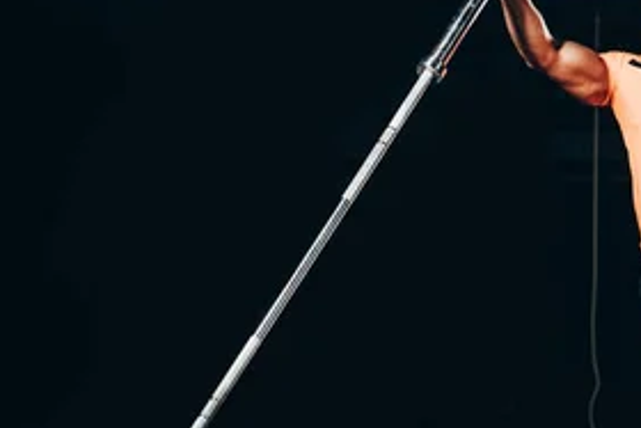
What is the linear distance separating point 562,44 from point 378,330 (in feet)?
20.4

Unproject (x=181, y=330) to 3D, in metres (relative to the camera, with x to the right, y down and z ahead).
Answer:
(-0.95, 0.80, 9.90)

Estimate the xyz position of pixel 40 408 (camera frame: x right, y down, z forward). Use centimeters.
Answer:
(-183, 127, 943)

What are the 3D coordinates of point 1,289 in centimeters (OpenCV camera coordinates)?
(-206, 49, 936)

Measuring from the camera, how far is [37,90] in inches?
374

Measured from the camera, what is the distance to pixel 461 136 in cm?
997

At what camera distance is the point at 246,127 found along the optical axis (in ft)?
32.6

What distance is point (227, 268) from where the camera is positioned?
9.91 metres

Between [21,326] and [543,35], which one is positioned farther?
[21,326]

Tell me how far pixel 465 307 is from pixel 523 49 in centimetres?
622

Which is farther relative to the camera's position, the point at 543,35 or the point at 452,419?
the point at 452,419

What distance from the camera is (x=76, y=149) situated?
9.65 metres

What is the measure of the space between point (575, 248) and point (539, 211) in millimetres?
365

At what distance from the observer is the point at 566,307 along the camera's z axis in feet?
32.8

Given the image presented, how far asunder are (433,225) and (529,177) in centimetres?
74

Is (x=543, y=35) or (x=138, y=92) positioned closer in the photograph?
(x=543, y=35)

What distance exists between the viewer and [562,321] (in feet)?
32.7

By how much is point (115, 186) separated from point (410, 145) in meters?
2.02

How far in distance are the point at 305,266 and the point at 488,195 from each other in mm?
7133

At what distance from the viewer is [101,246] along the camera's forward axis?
9.81 metres

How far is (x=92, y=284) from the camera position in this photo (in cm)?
977
